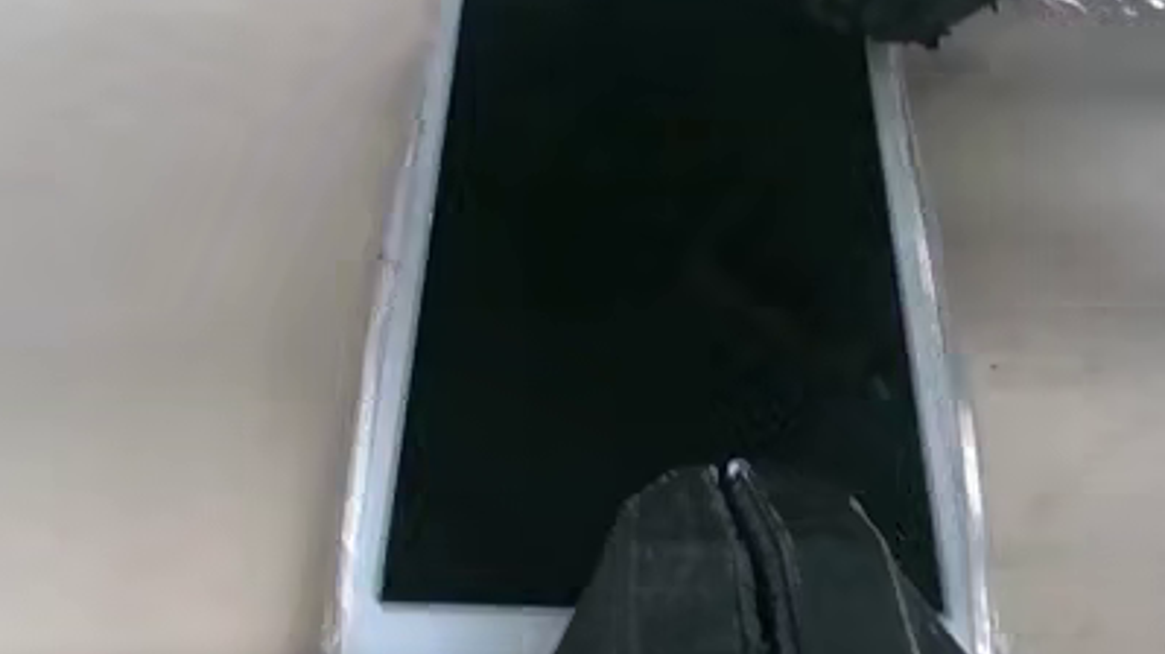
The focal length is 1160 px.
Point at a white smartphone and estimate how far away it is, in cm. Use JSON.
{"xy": [658, 249], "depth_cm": 12.3}
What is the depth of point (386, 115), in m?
0.152
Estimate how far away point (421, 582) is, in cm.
10.5
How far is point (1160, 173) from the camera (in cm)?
14.2
